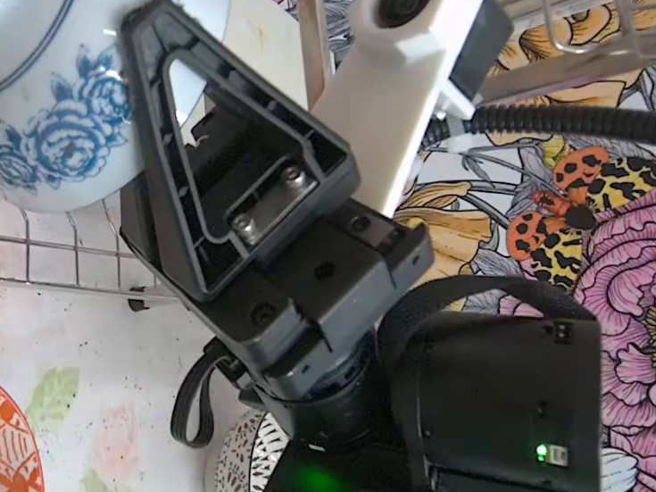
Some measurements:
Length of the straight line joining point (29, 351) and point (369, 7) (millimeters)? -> 238 mm
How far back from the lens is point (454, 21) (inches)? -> 8.7 in
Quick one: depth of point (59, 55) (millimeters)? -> 148 mm
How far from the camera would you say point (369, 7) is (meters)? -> 0.231 m
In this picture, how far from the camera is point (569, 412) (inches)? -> 9.2 in
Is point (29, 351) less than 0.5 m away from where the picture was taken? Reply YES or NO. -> YES
